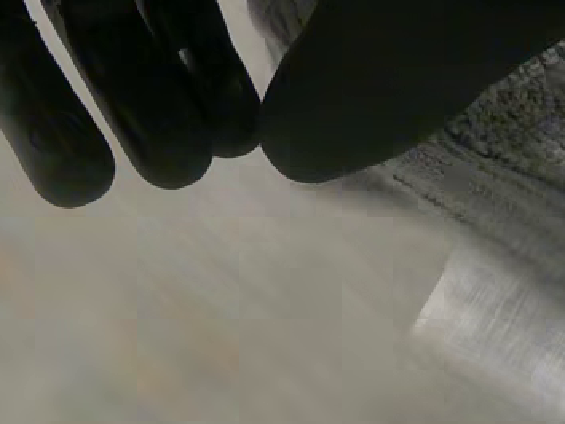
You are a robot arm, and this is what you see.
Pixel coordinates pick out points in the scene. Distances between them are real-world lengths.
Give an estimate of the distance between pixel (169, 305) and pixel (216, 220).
~79 mm
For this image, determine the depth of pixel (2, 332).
~497 mm
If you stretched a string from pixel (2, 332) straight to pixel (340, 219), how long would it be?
~293 mm
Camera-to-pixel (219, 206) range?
~527 mm
